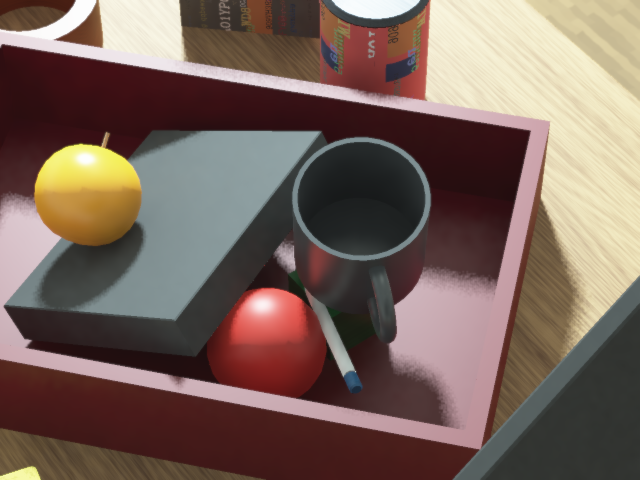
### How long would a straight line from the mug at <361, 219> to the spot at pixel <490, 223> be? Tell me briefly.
The distance is about 0.12m.

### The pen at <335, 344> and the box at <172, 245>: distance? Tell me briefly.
Estimated: 0.12m.

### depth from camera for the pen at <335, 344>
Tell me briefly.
About 1.18m.

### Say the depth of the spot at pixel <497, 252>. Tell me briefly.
I'd say 1.30m.

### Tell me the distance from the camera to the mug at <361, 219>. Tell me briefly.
Approximately 1.23m.

